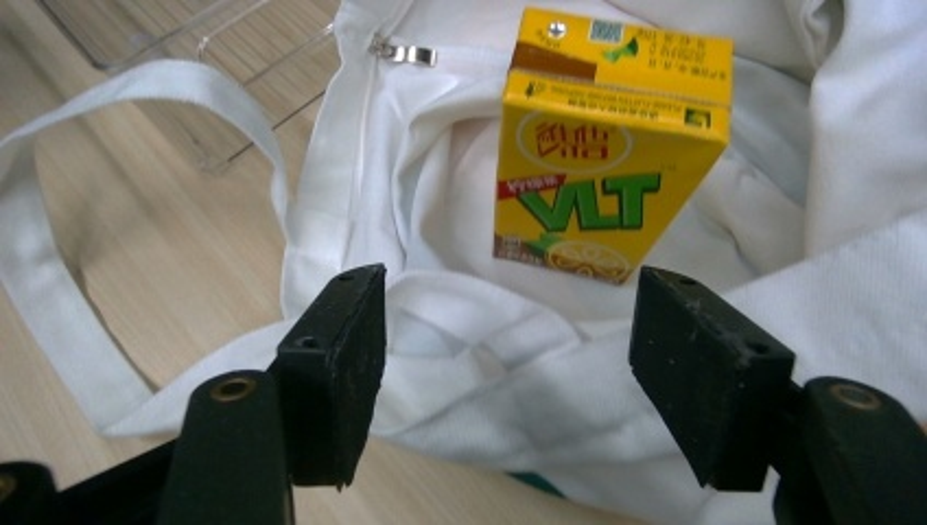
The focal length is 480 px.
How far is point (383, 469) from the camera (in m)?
0.195
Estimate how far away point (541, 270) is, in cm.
22.3
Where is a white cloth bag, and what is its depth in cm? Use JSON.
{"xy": [853, 162], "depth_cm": 15.3}
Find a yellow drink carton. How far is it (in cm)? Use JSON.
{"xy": [606, 143], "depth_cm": 14.0}
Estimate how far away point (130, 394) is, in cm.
20.8
